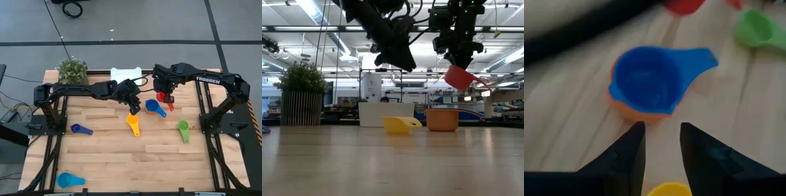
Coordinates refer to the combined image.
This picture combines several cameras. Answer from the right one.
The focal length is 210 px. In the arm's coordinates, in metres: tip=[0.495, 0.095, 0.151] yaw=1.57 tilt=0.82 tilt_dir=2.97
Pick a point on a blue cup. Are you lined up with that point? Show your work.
Blue cup: pixel (645, 82)
Where the gripper would land if lowered vertically: (633, 171)
Gap right in the image: about 0.010 m
Gap up in the image: about 0.103 m
Image right, in the arm's axes = (cos(yaw), sin(yaw)) = (cos(1.57), sin(1.57)) = (0.001, 1.000)
Image up, in the arm's axes = (-sin(yaw), cos(yaw)) = (-1.000, 0.001)
Move = gap right * image right + gap up * image up = 0.010 * (0.001, 1.000) + 0.103 * (-1.000, 0.001) = (-0.103, 0.010) m
Target = tip + move = (0.495, 0.095) + (-0.103, 0.010) = (0.392, 0.105) m
Distance to move = sqrt((-0.103)^2 + 0.010^2) = 0.103 m
Lined up (within 0.02 m)? 0.103 >= 0.02, so no
